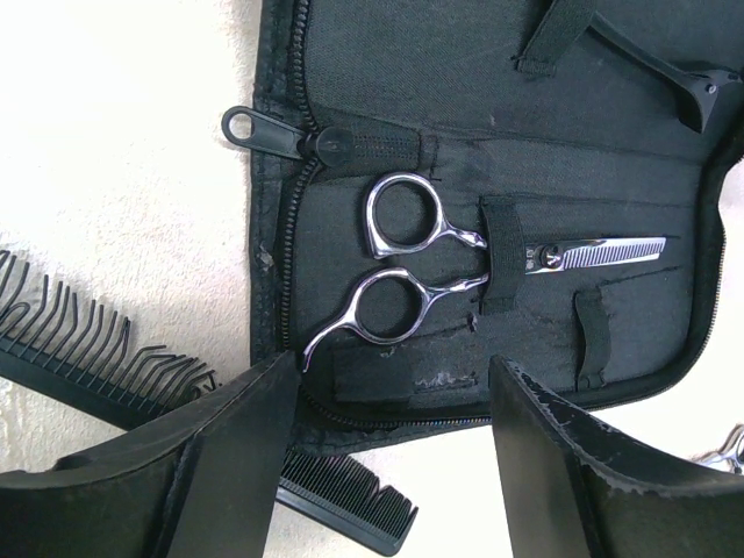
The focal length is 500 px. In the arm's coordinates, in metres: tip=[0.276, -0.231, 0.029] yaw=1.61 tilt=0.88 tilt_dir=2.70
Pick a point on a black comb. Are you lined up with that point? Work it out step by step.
Black comb: pixel (33, 370)
Spot straight below the gripper: (368, 354)
Gap right in the image ≈ -0.088 m
Gap up in the image ≈ 0.004 m
Image right, in the arm's axes = (cos(yaw), sin(yaw)) = (cos(1.61), sin(1.61)) = (-0.039, 0.999)
Image up, in the arm's axes = (-sin(yaw), cos(yaw)) = (-0.999, -0.039)
Move = gap right × image right + gap up × image up = -0.088 × (-0.039, 0.999) + 0.004 × (-0.999, -0.039) = (-0.001, -0.088) m
New position = tip + move = (0.276, -0.231) + (-0.001, -0.088) = (0.275, -0.319) m
Length of the move = √((-0.001)² + (-0.088)²) = 0.088 m
Lined up (within 0.02 m)? 0.088 ≥ 0.02, so no
